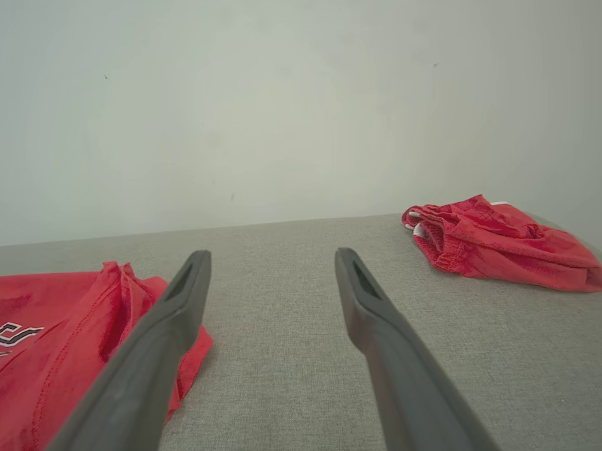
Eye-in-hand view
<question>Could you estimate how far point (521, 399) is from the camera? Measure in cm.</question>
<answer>20.6</answer>
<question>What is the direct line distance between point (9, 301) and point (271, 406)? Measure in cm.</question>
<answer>26.7</answer>
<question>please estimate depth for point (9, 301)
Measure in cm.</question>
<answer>26.9</answer>
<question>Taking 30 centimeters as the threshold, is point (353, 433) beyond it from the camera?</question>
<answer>no</answer>
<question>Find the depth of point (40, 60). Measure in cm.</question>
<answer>50.4</answer>
